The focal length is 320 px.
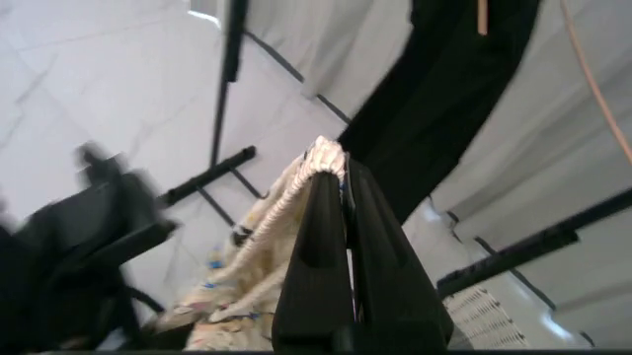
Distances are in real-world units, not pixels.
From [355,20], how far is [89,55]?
1.06 meters

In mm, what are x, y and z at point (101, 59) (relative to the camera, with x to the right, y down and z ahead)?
(-847, -472, 1267)

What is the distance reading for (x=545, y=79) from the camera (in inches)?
37.83

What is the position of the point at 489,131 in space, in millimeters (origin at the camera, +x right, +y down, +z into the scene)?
(633, -168, 1154)

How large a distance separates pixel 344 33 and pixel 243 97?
0.51 m

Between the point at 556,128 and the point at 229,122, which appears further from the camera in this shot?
the point at 229,122

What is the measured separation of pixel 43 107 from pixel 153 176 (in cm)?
44.2

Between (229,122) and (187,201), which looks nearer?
(187,201)

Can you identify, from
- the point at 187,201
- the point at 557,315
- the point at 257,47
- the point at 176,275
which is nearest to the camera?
the point at 176,275

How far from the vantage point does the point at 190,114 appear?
126.3 cm

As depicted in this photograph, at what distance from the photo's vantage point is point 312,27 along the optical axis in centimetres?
141.1

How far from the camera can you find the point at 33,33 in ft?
4.03

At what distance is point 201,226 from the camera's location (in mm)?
1040

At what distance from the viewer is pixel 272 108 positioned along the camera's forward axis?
1.43 meters

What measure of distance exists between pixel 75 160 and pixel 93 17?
29.45 inches

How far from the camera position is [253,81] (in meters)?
1.48

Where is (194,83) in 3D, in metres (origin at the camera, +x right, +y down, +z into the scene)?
(-0.509, -0.403, 1.359)

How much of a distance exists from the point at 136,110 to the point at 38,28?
0.54 meters

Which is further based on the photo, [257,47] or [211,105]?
[257,47]

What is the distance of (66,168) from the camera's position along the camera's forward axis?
1.00m

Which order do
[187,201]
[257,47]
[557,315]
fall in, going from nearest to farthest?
[187,201] → [557,315] → [257,47]

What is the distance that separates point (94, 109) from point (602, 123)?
64.48 inches

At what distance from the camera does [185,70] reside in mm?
1383
